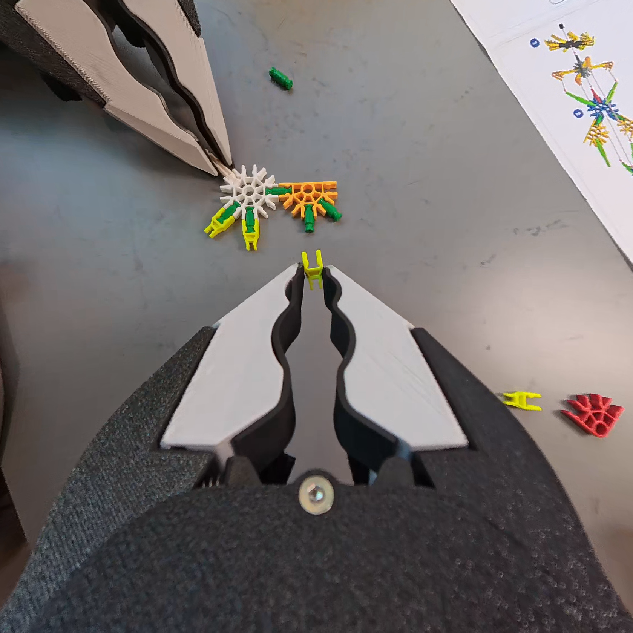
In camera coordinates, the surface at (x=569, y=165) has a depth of 20.2 centimeters.
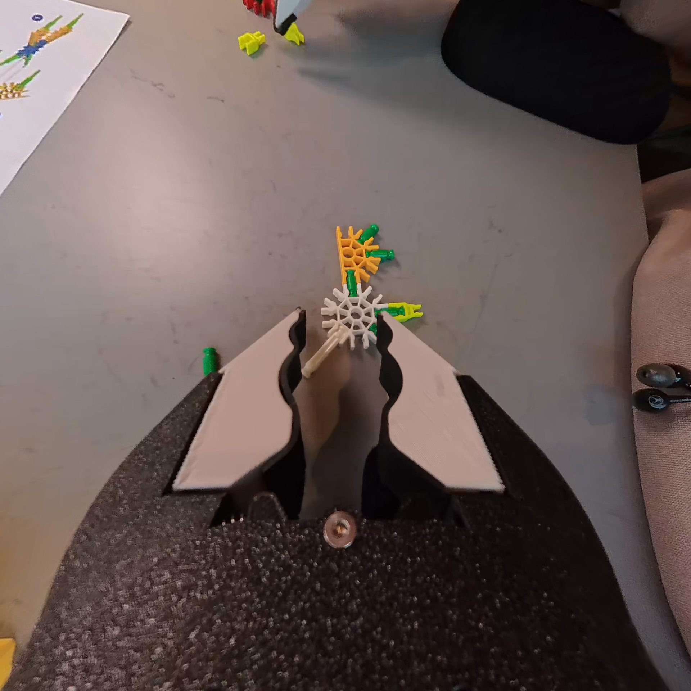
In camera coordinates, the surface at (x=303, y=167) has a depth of 19.1 centimeters.
